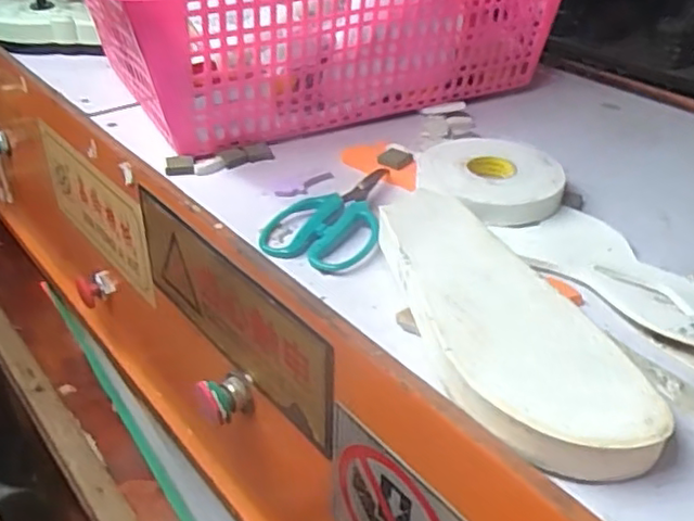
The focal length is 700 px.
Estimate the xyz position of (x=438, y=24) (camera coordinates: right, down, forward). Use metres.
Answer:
(0.089, -0.230, 0.682)

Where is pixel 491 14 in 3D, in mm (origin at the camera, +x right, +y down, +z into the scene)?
(147, -250, 710)

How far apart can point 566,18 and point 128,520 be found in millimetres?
2140

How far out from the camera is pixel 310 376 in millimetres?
482

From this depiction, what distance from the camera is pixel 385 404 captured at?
0.421 m

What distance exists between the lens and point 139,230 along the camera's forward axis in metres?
0.663

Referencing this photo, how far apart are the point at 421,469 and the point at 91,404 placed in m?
0.616

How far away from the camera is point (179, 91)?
599mm

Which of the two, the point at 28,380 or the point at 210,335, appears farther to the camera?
the point at 28,380

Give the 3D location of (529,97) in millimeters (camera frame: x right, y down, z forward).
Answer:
(214, -191, 817)

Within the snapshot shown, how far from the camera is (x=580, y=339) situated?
404 millimetres

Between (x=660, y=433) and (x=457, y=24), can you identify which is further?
(x=457, y=24)

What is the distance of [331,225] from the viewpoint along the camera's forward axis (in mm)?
545

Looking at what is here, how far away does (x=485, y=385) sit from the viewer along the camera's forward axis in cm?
36.4

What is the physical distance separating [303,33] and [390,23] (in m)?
0.094

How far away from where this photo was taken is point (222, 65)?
1.950 feet

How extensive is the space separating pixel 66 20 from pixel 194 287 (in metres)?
0.461

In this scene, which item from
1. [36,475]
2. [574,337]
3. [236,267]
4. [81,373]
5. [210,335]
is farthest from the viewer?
[36,475]

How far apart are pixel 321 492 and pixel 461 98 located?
44.3 centimetres

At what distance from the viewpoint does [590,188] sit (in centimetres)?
62.5

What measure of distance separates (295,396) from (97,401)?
48.9 centimetres

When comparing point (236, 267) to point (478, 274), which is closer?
point (478, 274)

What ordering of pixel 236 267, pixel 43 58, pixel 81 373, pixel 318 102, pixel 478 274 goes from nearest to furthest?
pixel 478 274
pixel 236 267
pixel 318 102
pixel 43 58
pixel 81 373
